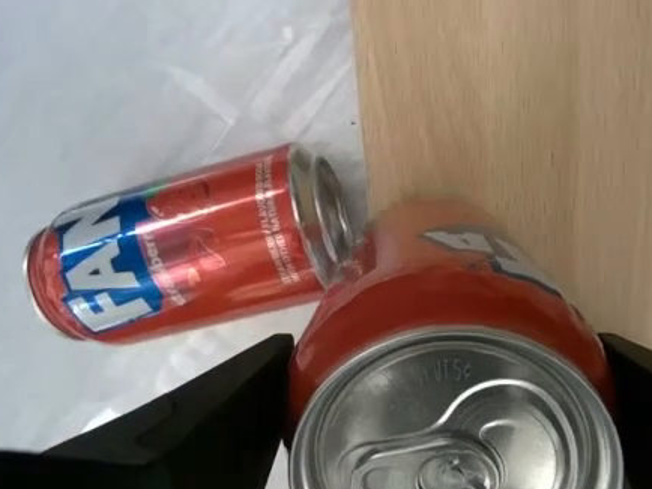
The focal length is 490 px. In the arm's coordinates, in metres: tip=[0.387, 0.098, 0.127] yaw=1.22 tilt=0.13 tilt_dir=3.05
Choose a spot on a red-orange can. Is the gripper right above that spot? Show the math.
Red-orange can: at (455, 339)
Going straight down, the gripper lands at: (436, 353)
Offset right in the image ≈ 0.002 m
Offset up in the image ≈ 0.015 m
Image right, in the arm's axes = (cos(yaw), sin(yaw)) = (cos(1.22), sin(1.22)) = (0.344, 0.939)
Image up, in the arm's axes = (-sin(yaw), cos(yaw)) = (-0.939, 0.344)
Move = offset right × image right + offset up × image up = 0.002 × (0.344, 0.939) + 0.015 × (-0.939, 0.344) = (-0.013, 0.007) m
Goal = tip + move = (0.387, 0.098) + (-0.013, 0.007) = (0.374, 0.105) m
Length of the move = √((-0.013)² + 0.007²) = 0.015 m
Lined up (within 0.02 m)? 0.015 < 0.02, so yes
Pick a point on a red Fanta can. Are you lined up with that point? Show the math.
Red Fanta can: at (185, 264)
Going straight down, the gripper lands at: (436, 353)
Offset right in the image ≈ -0.088 m
Offset up in the image ≈ 0.005 m
Image right, in the arm's axes = (cos(yaw), sin(yaw)) = (cos(1.22), sin(1.22)) = (0.344, 0.939)
Image up, in the arm's axes = (-sin(yaw), cos(yaw)) = (-0.939, 0.344)
Move = offset right × image right + offset up × image up = -0.088 × (0.344, 0.939) + 0.005 × (-0.939, 0.344) = (-0.035, -0.081) m
Goal = tip + move = (0.387, 0.098) + (-0.035, -0.081) = (0.352, 0.017) m
Length of the move = √((-0.035)² + (-0.081)²) = 0.088 m
Lined up (within 0.02 m)? 0.088 ≥ 0.02, so no
